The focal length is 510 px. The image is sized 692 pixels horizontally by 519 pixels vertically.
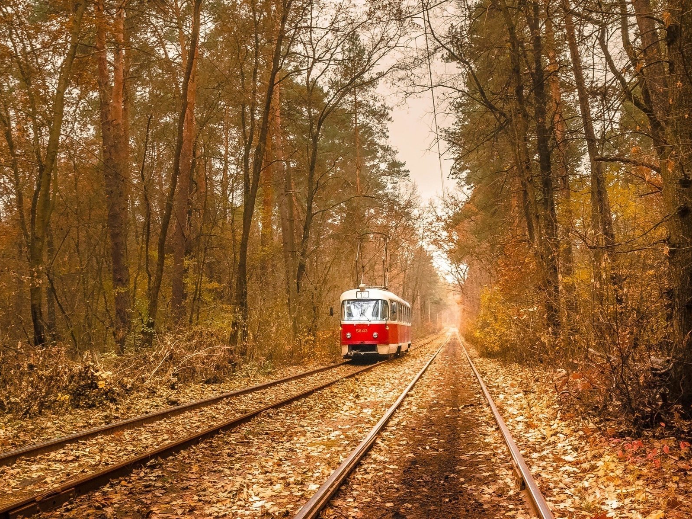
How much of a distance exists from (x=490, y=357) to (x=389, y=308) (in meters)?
5.51

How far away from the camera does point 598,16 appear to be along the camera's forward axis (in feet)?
22.8

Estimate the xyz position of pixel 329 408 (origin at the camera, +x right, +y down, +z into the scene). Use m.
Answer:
(-0.30, 2.81, 9.62)

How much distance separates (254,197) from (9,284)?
24.9 ft

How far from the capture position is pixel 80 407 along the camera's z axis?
928cm

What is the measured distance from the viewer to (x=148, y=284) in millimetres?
21807

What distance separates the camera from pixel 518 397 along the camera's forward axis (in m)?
10.2

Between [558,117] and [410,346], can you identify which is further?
[410,346]

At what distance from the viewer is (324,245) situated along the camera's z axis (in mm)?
35015

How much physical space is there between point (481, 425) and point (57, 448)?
5990 millimetres

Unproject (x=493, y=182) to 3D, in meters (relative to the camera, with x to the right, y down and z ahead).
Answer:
(5.23, -2.73, 17.94)

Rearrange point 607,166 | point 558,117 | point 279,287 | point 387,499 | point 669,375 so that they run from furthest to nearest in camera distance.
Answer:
point 279,287 → point 607,166 → point 558,117 → point 669,375 → point 387,499

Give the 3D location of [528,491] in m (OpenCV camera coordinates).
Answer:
(1.66, 2.10, 4.60)

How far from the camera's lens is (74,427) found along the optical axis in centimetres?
792

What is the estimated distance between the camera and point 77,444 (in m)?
6.81

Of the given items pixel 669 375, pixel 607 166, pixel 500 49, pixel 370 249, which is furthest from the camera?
pixel 370 249

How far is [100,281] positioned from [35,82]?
911cm

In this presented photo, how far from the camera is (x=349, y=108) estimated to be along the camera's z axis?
24942mm

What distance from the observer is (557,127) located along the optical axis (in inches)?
506

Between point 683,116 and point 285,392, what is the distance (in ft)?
29.7

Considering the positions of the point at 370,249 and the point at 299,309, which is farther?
the point at 370,249

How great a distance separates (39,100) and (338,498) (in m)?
14.9

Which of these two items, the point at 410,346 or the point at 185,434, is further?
the point at 410,346
